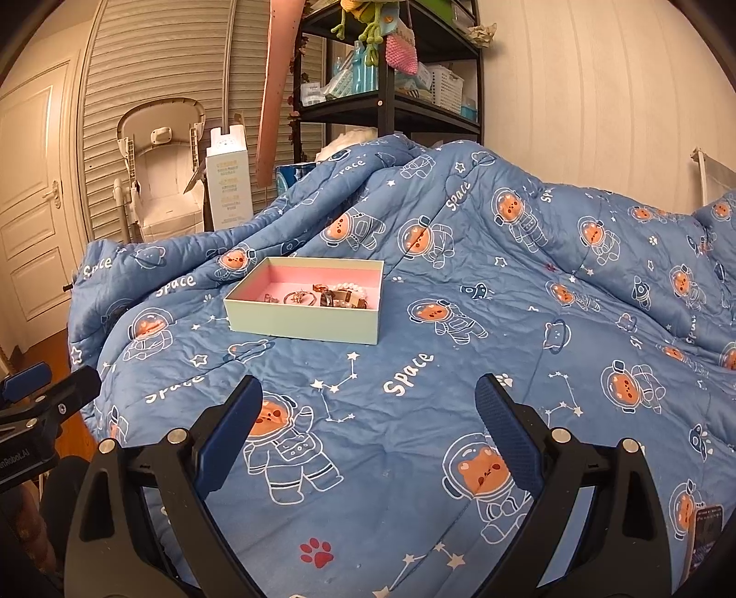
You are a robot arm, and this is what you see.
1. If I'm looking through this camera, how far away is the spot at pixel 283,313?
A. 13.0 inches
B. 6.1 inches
A
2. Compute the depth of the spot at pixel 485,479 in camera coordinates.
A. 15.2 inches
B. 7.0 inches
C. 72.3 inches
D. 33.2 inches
B
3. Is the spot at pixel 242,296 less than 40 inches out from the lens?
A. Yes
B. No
A
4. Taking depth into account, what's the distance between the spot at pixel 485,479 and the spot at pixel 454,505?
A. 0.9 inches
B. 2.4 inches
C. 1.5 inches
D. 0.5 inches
C
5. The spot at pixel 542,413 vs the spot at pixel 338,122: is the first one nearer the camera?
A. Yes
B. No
A
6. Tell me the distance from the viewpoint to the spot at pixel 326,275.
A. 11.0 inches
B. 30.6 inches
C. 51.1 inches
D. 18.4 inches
D
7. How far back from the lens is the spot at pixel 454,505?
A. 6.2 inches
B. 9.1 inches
A
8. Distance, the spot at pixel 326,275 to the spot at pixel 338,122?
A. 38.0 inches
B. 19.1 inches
A
